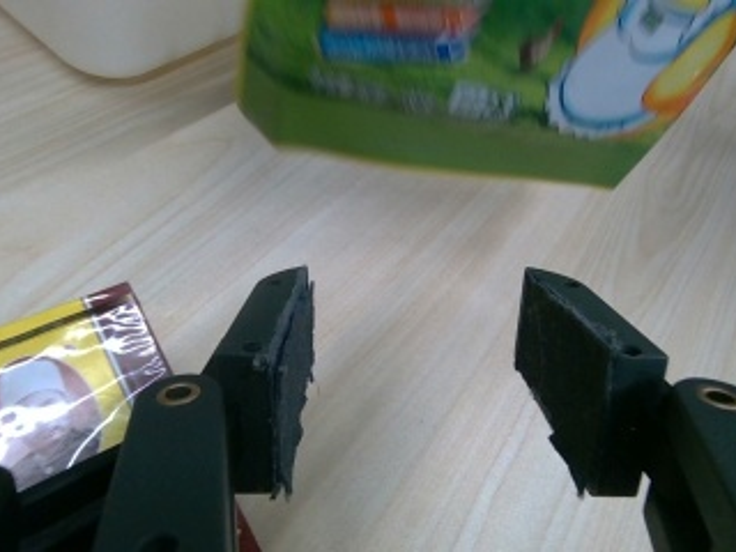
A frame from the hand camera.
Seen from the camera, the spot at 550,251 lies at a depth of 21.7 centimeters.
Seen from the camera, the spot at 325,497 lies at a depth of 14.3 centimeters.
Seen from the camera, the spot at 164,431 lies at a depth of 6.1 centimeters.
